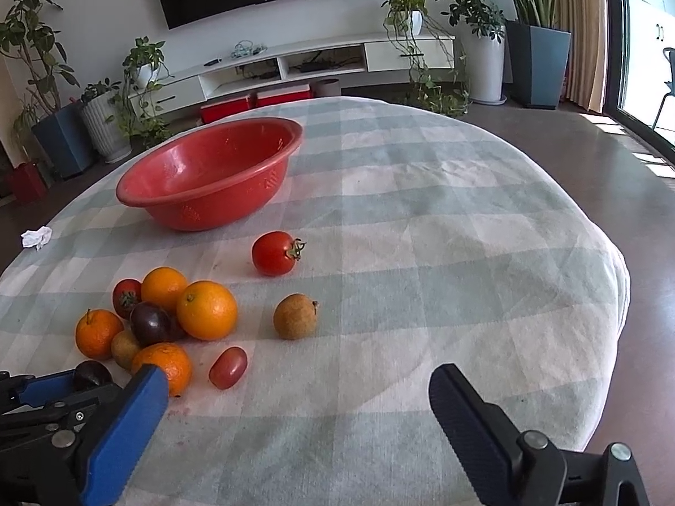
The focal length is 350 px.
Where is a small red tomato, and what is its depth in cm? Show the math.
Pixel: (275, 253)
Edge pixels: (265, 275), (286, 233)
Apparent span = √((286 - 265)² + (275 - 233)²) = 47 px
Real span ≈ 3.3 cm
Depth = focal length × real span / apparent span = 350 × 3.3 / 47 = 24.6 cm
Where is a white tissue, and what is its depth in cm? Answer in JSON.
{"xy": [39, 237], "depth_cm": 38.3}
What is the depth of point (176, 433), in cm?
17.4
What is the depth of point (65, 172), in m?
2.176
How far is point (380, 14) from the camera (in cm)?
170.9
